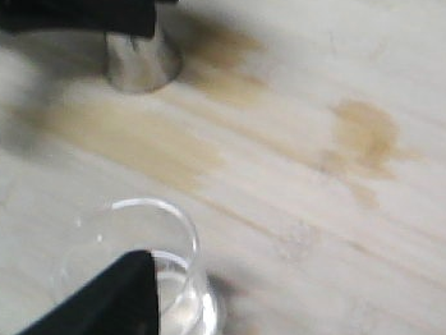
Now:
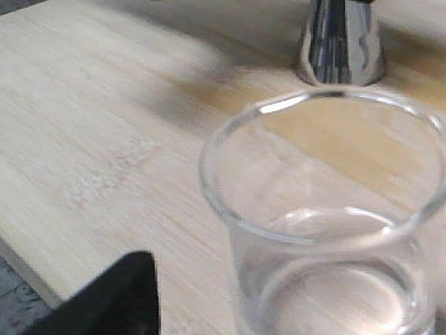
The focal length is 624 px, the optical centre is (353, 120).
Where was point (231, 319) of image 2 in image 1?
hidden
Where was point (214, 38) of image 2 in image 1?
[29, 49]
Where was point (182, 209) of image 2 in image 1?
[45, 236]
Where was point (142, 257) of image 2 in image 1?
on the gripper
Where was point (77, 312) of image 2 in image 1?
on the gripper
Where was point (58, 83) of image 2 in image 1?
out of view
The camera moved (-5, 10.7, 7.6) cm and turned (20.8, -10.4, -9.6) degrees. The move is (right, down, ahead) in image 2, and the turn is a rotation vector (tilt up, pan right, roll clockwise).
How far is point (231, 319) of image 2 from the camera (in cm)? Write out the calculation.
Same point in image 1: hidden, so can't triangulate
Depth ≈ 16.0 cm
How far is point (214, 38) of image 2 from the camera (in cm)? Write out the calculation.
Same point in image 1: (29, 49)
Lens distortion: small
Without the rotation = (29, 49) rotated by (-20.8, 10.4, 9.6) degrees = (156, 234)
Parallax in y = 234 - 38 = 196 px
Pixels from centre = 234 - 120 = 114 px
Depth = (focal length · move down - pixels from centre · move ahead) / parallax = (624 · 10.7 - 114 · 7.6) / 196 = (6676.8 - 866.4) / 196 = 5810.4 / 196 = 29.6 cm
